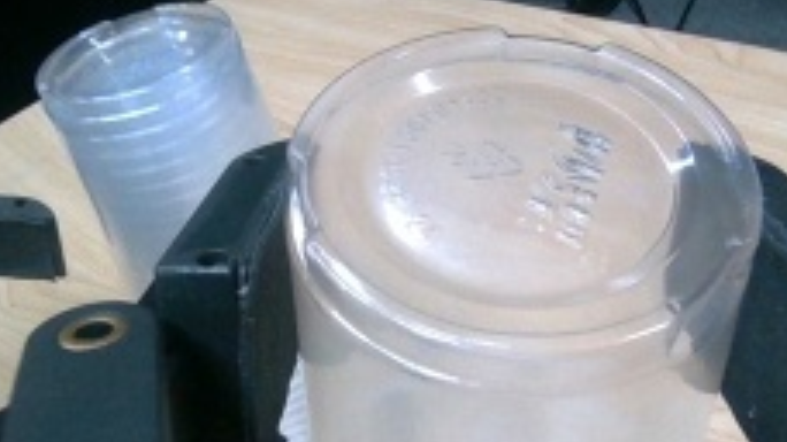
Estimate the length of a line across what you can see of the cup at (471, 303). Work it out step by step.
Actual size ≈ 4.5 cm
Endpoints: (298, 303), (736, 303)
Size in the image = 736 − 298 = 438 px
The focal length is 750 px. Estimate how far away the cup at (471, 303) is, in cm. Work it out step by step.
Distance = focal length × actual size ÷ size in the image = 750 × 4.5 ÷ 438 = 7.7 cm
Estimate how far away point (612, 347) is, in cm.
6.8
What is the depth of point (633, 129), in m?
0.086
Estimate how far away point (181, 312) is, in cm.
7.2
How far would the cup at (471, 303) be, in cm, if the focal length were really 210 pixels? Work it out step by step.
Distance = focal length × actual size ÷ size in the image = 210 × 4.5 ÷ 438 = 2.2 cm
